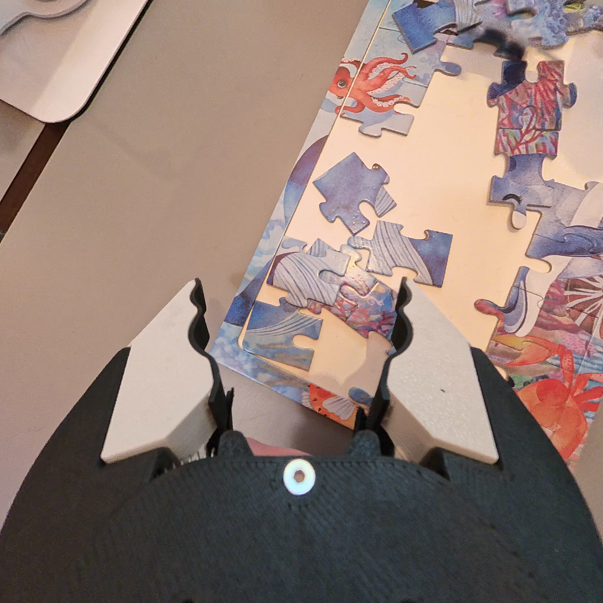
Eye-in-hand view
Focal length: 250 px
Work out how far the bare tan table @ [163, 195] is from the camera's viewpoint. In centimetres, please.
18.3
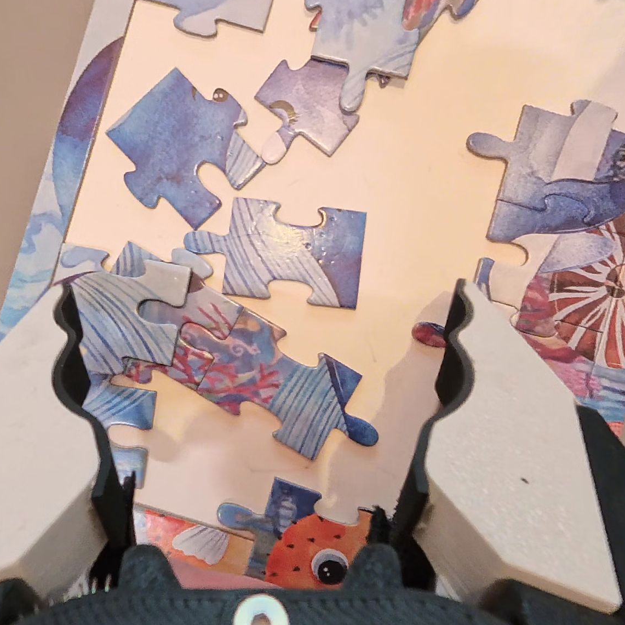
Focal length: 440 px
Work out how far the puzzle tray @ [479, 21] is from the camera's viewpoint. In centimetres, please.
16.3
